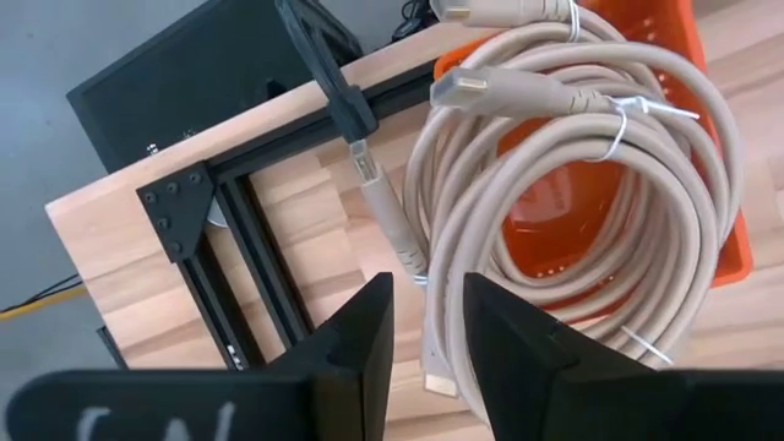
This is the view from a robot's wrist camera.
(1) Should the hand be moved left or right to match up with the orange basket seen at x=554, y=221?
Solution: right
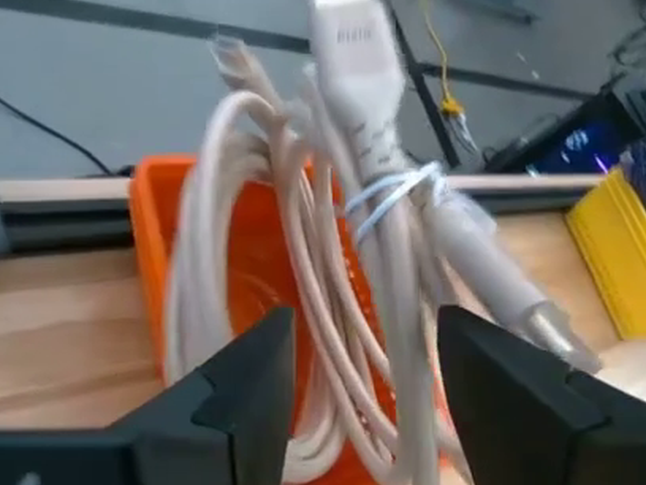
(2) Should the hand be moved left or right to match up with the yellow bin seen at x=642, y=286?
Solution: right
